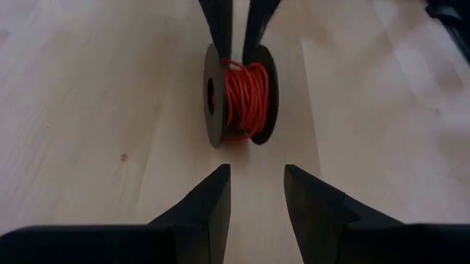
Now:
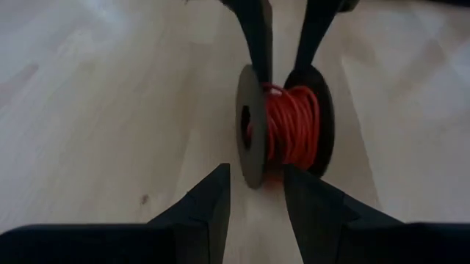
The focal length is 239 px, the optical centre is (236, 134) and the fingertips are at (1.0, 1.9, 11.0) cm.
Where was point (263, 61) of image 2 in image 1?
[222, 43]
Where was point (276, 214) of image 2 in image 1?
[238, 173]
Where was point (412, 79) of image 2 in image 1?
[362, 62]
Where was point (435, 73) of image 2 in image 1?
[382, 59]
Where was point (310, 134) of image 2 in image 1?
[261, 102]
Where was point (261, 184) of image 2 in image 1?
[222, 144]
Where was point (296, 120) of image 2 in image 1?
[250, 91]
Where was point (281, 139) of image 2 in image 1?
[238, 107]
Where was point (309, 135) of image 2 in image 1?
[260, 103]
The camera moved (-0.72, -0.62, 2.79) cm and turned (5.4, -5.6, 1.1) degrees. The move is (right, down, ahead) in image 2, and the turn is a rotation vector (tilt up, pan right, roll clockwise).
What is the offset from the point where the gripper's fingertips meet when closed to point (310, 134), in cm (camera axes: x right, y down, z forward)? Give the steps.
Match in image 1: (261, 102)
Lens distortion: small
With the camera's turn undone = (261, 102) rotated by (-5.4, 5.6, -1.1) degrees = (284, 124)
Disparity in x = 284 - 310 = -26 px
Pixels from centre = 284 - 236 = 48 px
Depth = (focal length × move right - pixels from centre × move ahead) / disparity = (239 × (-0.72) - 48 × 2.79) / (-26) = (-172.08 - 133.92) / (-26) = -306 / (-26) = 11.8 cm
Right of the camera = (x - centre x) × depth / focal length = (310 - 236) × 11.8 / 239 = 3.7 cm
Down from the camera = (y - centre y) × depth / focal length = (134 - 134) × 11.8 / 239 = 0.0 cm
From the fingertips = (right, down, depth) - fingertips = (3.7, 0.0, 11.8) - (1.0, 1.9, 11.0) = (2.7, -1.9, 0.8) cm
Between the fingers? maybe
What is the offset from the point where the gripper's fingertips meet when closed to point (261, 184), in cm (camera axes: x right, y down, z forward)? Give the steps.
Match in image 1: (222, 144)
Lens distortion: small
With the camera's turn undone = (222, 144) rotated by (-5.4, 5.6, -1.1) degrees = (246, 167)
Disparity in y = 167 - 184 = -17 px
Pixels from centre = 167 - 134 = 33 px
Depth = (focal length × move down - pixels from centre × move ahead) / disparity = (239 × (-0.62) - 33 × 2.79) / (-17) = (-148.18 - 92.07) / (-17) = -240.25 / (-17) = 14.1 cm
Right of the camera = (x - centre x) × depth / focal length = (261 - 236) × 14.1 / 239 = 1.5 cm
Down from the camera = (y - centre y) × depth / focal length = (184 - 134) × 14.1 / 239 = 2.9 cm
From the fingertips = (right, down, depth) - fingertips = (1.5, 2.9, 14.1) - (1.0, 1.9, 11.0) = (0.5, 1.0, 3.1) cm
Between the fingers? no
